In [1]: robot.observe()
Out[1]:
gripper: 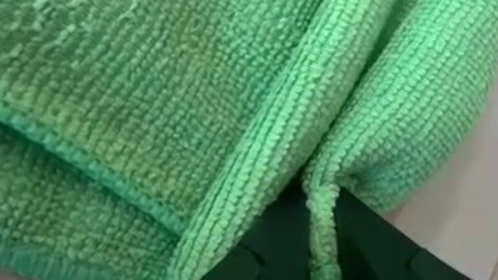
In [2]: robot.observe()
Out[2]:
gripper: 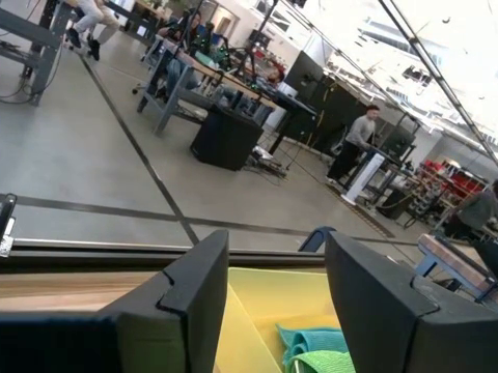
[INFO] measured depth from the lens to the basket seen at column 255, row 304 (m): 0.360
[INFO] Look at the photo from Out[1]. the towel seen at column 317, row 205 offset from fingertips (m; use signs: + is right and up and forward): (-0.002, 0.009, -0.013)
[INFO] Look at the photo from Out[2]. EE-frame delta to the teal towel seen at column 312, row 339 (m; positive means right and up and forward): (0.052, -0.212, 0.180)
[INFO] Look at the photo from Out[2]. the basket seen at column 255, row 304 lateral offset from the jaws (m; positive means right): -0.008
